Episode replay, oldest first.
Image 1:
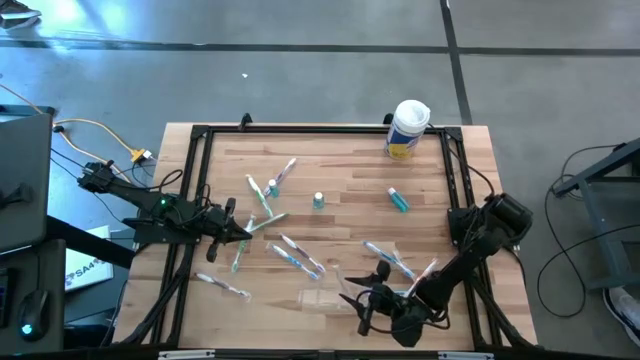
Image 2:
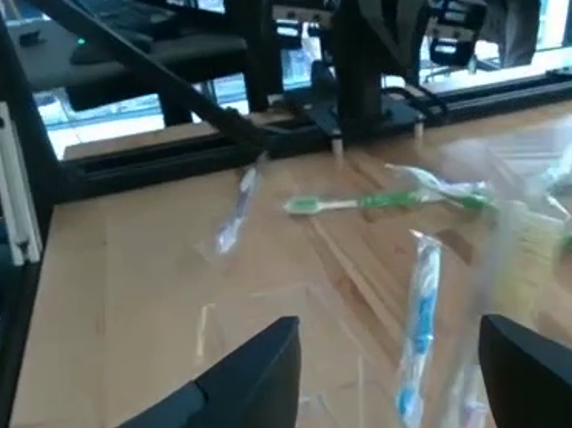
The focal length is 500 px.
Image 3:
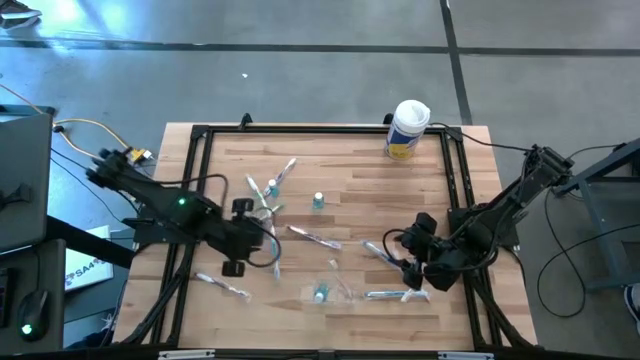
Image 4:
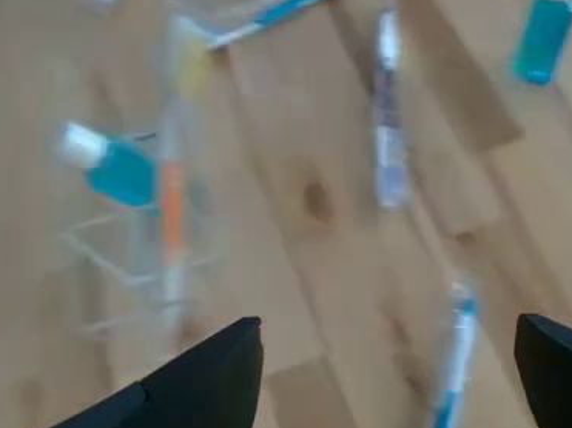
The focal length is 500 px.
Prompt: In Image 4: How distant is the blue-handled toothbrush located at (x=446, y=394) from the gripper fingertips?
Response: approx. 18.5 cm

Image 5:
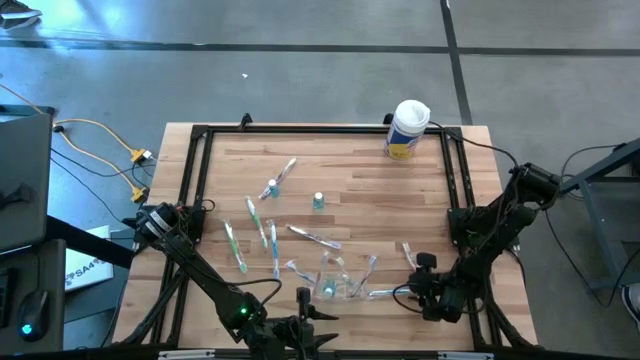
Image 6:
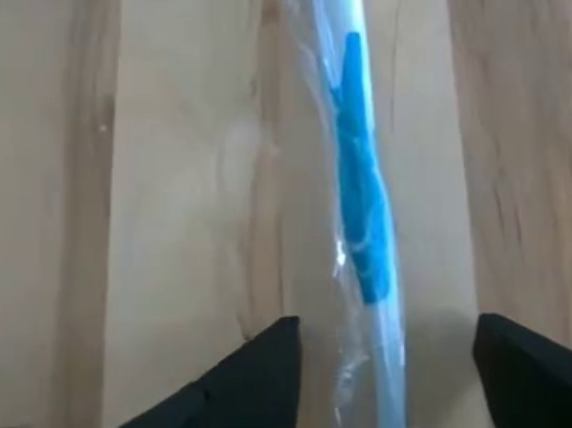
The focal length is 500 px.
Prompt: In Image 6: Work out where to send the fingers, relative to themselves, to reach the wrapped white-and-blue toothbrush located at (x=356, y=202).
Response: 0.9 cm left, then 2.6 cm up, then 1.3 cm forward

